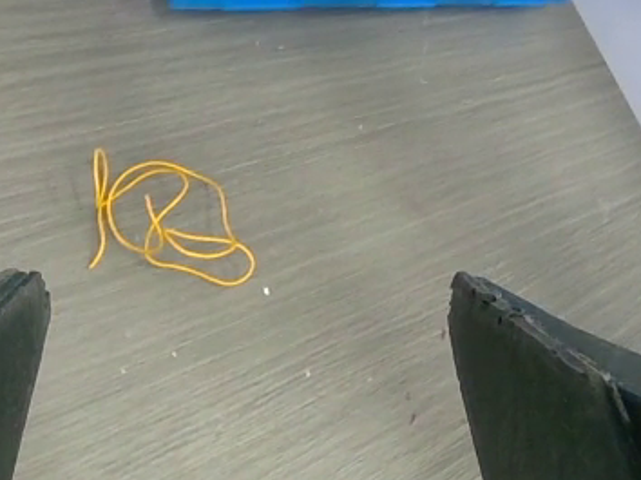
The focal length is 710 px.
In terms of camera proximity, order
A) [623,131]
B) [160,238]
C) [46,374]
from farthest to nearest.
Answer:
[623,131] > [160,238] > [46,374]

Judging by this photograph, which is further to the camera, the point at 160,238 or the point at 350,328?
the point at 350,328

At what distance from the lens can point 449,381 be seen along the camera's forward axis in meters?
0.54

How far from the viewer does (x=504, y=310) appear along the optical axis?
0.12 metres

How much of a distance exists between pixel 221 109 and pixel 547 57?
394mm

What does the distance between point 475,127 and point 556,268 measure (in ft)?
0.47

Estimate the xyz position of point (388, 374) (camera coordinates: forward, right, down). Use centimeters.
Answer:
(51.8, 4.7, 9.5)

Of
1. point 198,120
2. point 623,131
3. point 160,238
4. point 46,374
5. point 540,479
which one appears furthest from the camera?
point 623,131

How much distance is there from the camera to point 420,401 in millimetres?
524

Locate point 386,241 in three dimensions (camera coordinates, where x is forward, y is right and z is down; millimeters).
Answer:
(557, 50, 1)

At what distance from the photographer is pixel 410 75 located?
2.076 ft

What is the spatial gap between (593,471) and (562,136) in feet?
2.18

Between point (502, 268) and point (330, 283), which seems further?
point (502, 268)

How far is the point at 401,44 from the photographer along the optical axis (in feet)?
2.10

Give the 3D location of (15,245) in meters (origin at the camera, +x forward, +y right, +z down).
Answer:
(0.411, -0.182, 0.003)

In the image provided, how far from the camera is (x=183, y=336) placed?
1.469 ft

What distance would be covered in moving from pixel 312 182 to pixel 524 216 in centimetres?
21.5

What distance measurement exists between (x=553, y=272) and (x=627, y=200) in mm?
154

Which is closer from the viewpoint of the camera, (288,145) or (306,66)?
(288,145)

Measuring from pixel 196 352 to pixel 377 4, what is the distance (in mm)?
341

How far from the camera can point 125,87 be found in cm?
48.2

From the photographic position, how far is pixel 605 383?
92 mm

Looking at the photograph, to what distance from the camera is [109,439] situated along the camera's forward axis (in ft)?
1.33
